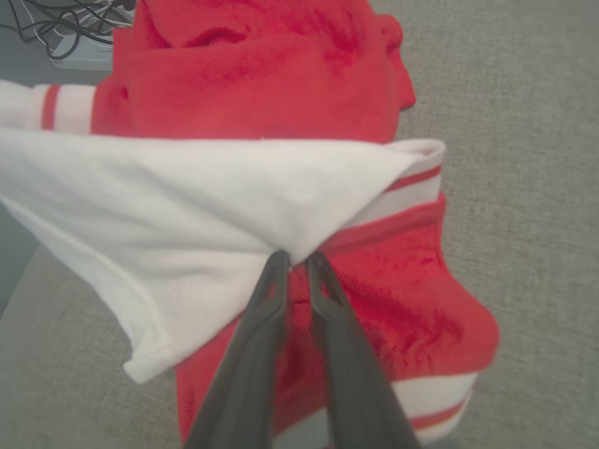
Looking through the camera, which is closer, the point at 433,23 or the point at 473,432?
the point at 473,432

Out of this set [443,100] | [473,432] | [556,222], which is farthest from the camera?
[443,100]

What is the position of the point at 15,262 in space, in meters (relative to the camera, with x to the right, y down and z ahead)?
(-0.544, 0.073, 0.572)

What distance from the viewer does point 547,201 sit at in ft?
0.381

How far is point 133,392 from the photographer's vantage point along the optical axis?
11.3 cm

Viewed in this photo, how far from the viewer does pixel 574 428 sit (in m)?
0.087

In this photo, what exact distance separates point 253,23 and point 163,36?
1.74 inches

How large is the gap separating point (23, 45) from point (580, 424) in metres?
1.275

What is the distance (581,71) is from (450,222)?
10.7cm

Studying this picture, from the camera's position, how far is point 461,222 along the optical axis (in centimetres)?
11.7

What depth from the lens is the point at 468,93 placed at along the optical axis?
14.2 centimetres

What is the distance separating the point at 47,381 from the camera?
4.75 inches

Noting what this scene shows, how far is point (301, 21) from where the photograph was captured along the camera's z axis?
0.486 feet

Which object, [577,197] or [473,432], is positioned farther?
[577,197]

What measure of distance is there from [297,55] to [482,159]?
0.307 ft

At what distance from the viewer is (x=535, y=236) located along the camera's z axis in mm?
111

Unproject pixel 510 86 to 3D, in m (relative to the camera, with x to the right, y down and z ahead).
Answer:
(0.098, -0.064, 0.141)

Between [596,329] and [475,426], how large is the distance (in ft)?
0.174

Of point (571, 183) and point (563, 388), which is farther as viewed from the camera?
point (571, 183)

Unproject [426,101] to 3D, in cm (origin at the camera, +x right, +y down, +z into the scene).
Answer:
(5.9, -5.7, 14.3)

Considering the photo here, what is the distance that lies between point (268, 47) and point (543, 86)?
128 mm

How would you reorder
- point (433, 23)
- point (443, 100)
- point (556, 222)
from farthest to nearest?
point (433, 23) > point (443, 100) > point (556, 222)

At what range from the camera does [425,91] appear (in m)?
0.146
